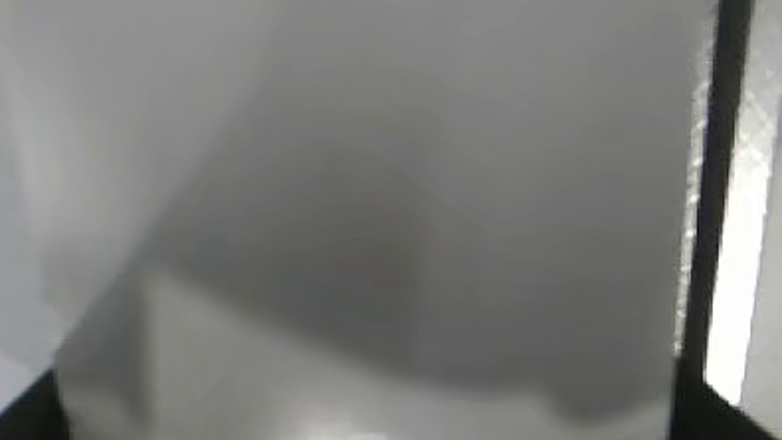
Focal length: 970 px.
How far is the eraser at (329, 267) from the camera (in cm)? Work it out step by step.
Actual size ≈ 5.8 cm
Opposite edges: (52, 267), (678, 267)
Size in pixels = 678 - 52 = 626 px
Distance from the camera = focal length * actual size / size in pixels = 970 * 5.8 / 626 = 9.0 cm
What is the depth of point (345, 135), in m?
0.09
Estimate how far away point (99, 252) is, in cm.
9.1
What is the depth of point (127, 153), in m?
0.09
